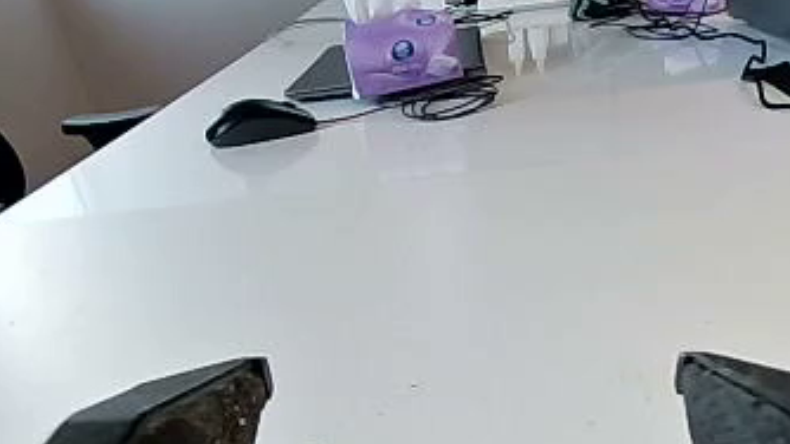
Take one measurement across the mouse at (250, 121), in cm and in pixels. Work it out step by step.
Real size: about 10.0 cm
Endpoints: (209, 128), (307, 112)
Apparent size = sqrt((307 - 209)^2 + (128 - 112)^2) = 99 px
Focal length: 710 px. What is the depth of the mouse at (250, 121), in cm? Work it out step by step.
Distance from the camera = focal length * real size / apparent size = 710 * 10.0 / 99 = 71.7 cm
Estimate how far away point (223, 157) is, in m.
0.706
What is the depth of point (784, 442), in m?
0.070
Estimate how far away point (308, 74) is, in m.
0.946
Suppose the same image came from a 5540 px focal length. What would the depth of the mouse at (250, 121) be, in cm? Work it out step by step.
Distance from the camera = focal length * real size / apparent size = 5540 * 10.0 / 99 = 559.6 cm
